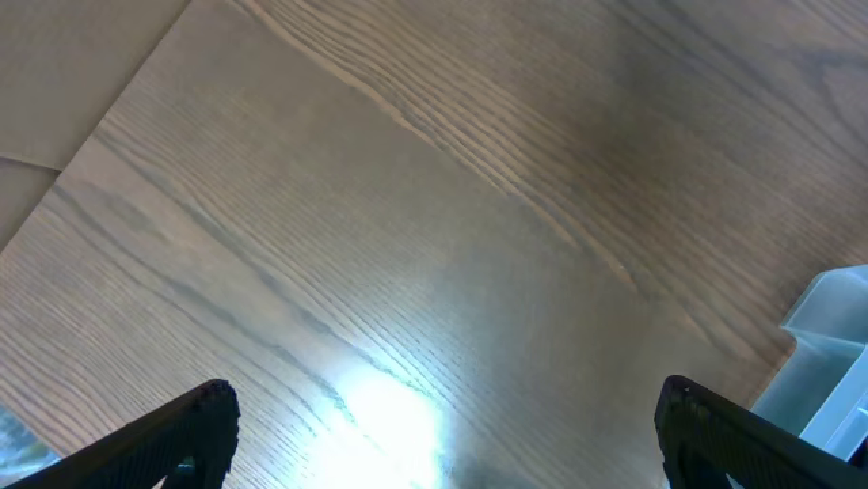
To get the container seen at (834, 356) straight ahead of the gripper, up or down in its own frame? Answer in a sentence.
Go down.

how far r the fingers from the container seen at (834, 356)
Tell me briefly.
38 centimetres in a straight line.

